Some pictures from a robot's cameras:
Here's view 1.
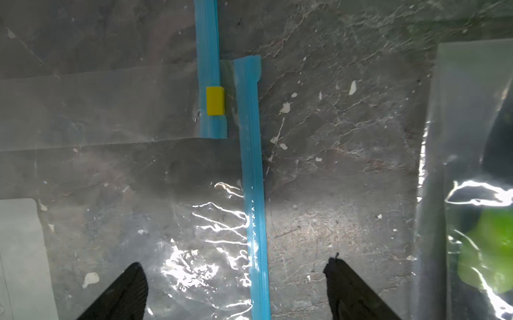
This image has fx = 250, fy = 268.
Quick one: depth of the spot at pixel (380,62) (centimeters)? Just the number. 13
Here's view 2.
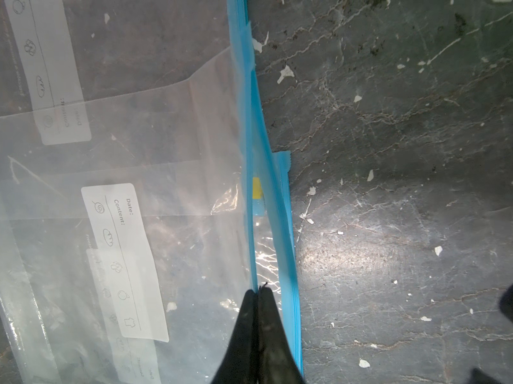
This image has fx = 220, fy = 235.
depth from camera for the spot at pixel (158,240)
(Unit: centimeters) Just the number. 18
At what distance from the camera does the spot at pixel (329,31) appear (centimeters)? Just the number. 12
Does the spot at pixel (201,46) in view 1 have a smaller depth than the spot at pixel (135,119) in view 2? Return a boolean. true
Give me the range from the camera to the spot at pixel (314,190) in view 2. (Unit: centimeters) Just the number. 14
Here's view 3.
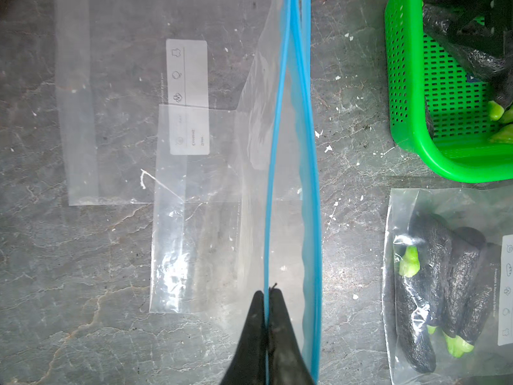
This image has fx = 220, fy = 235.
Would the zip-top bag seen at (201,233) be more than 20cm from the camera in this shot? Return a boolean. true
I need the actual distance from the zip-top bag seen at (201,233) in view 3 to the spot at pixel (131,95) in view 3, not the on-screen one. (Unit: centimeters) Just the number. 19
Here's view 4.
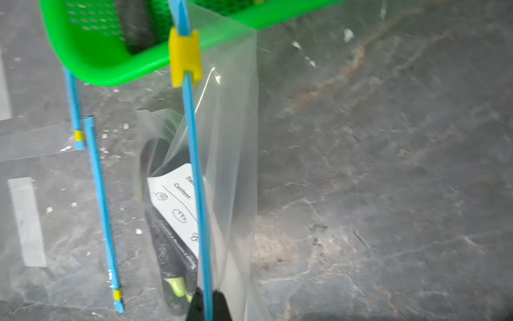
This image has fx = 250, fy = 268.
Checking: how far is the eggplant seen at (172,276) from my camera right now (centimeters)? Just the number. 27
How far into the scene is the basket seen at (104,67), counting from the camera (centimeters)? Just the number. 21
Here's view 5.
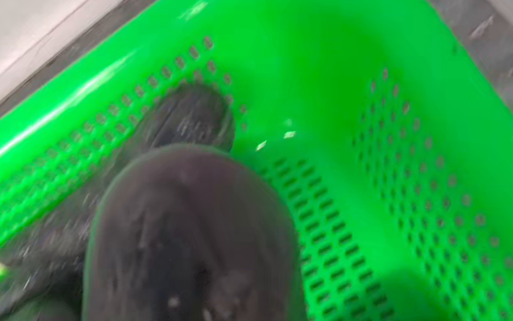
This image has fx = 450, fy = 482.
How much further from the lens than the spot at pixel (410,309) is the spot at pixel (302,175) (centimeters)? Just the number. 3
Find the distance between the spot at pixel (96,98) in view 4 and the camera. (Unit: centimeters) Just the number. 31
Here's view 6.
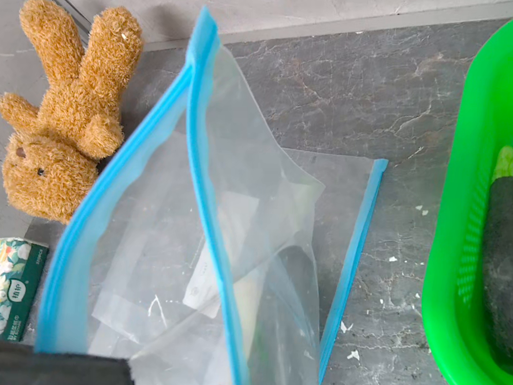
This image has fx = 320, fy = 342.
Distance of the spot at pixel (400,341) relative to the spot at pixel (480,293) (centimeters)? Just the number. 8
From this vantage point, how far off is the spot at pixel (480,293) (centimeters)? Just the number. 22
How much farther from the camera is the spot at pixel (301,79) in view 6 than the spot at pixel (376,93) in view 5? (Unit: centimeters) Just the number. 24
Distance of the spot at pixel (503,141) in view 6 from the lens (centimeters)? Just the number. 26
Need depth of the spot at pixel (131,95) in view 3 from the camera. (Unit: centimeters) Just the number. 29
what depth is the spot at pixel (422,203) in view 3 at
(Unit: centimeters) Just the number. 29
